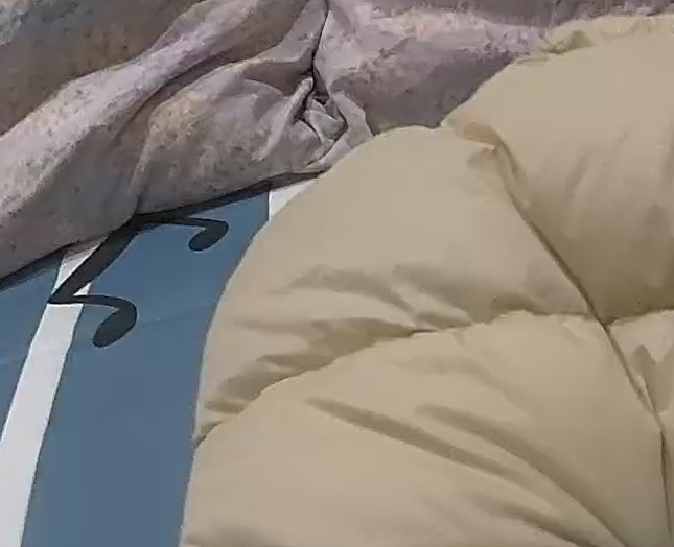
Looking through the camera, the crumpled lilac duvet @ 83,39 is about 12.8 inches away.
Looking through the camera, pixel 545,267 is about 4.7 inches away.
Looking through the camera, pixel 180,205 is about 14.4 inches away.
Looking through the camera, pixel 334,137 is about 14.3 inches away.
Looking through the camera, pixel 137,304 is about 12.3 inches away.
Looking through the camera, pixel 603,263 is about 4.6 inches away.
